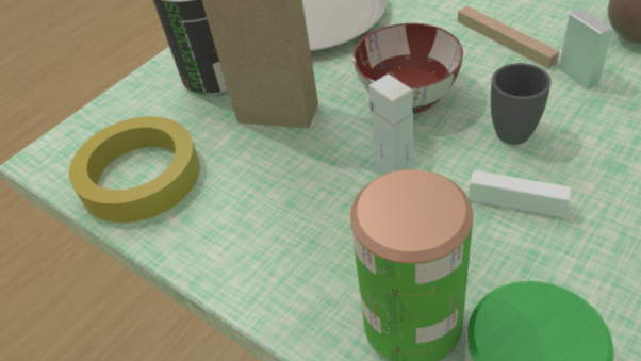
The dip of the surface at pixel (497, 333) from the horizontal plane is 0°.
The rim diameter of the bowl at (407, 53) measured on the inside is 9 cm.
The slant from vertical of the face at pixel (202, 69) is 0°.
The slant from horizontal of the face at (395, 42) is 71°.
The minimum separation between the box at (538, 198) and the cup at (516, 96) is 5 cm.
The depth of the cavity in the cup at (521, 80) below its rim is 5 cm.
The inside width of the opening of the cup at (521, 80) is 4 cm.
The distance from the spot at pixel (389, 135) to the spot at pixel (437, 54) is 15 cm.
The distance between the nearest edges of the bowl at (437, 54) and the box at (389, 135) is 4 cm.
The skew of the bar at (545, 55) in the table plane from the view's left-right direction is 52°.
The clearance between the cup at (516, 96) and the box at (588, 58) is 7 cm.
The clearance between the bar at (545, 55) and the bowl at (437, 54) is 8 cm.
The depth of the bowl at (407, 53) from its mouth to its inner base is 4 cm.
